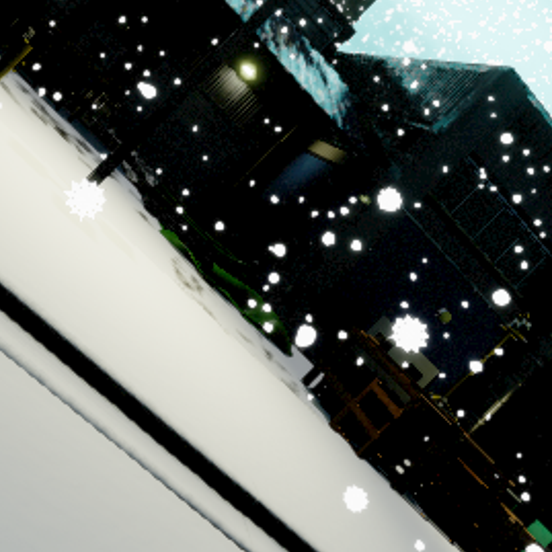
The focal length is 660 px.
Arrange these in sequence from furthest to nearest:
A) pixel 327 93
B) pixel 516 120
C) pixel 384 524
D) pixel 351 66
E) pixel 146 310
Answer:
pixel 351 66, pixel 327 93, pixel 516 120, pixel 384 524, pixel 146 310

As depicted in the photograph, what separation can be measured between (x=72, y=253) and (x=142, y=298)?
54.5 inches

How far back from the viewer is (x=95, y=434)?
16.3ft

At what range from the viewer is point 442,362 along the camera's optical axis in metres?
22.5

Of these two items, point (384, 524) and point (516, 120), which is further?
point (516, 120)

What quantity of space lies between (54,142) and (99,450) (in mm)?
9485

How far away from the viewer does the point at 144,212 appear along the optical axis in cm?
1607

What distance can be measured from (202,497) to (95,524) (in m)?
1.64

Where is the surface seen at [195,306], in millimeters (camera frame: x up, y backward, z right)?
(-435, -10933, -1352)

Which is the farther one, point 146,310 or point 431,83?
point 431,83

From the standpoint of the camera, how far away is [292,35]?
22.7m

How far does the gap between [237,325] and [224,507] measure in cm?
840

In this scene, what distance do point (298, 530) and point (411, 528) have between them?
5889 mm

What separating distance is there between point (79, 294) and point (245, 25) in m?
4.96

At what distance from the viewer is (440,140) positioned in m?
19.5

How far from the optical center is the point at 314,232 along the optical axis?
21220mm

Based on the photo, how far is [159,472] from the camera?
17.5 ft

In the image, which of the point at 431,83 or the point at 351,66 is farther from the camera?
the point at 351,66

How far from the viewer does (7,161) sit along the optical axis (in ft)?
25.3

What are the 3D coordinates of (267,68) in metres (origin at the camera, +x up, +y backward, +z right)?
(8.08, -24.62, -0.32)

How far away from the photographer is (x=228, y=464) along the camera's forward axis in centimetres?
610

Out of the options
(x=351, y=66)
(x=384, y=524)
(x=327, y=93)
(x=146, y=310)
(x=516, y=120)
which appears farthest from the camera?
(x=351, y=66)

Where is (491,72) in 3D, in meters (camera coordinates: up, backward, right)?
(6.19, -19.94, 6.35)
